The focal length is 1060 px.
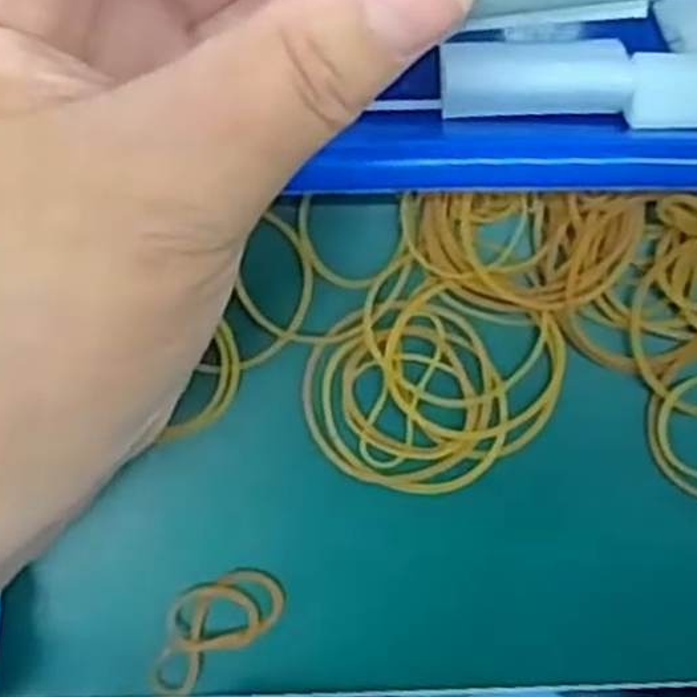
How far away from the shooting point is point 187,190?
157 millimetres

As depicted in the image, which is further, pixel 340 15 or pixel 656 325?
pixel 656 325

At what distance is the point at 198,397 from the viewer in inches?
10.56

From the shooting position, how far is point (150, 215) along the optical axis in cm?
15.6

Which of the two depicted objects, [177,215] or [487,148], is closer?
[177,215]

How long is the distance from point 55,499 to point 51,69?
2.81 inches

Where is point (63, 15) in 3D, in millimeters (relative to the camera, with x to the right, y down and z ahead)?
(-43, -51, 166)

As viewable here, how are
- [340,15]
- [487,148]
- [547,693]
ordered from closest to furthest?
[340,15] → [487,148] → [547,693]

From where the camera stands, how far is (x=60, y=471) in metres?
0.181

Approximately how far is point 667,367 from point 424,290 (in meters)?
0.067

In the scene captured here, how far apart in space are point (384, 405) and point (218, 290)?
0.108m

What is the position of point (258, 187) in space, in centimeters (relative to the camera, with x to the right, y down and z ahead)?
(-1.3, -2.4, 16.2)

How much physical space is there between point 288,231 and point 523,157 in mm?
61

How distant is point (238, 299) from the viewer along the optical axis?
263 millimetres

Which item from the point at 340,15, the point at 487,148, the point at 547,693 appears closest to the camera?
the point at 340,15

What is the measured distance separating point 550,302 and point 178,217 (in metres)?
0.129

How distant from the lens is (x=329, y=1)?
152 millimetres

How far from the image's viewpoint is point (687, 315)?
10.43 inches

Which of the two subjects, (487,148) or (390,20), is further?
(487,148)

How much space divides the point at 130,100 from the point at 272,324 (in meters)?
0.114

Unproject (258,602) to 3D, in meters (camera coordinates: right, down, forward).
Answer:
(-0.022, 0.064, 0.276)

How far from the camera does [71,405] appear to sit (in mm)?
169

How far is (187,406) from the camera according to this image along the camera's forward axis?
0.878 feet
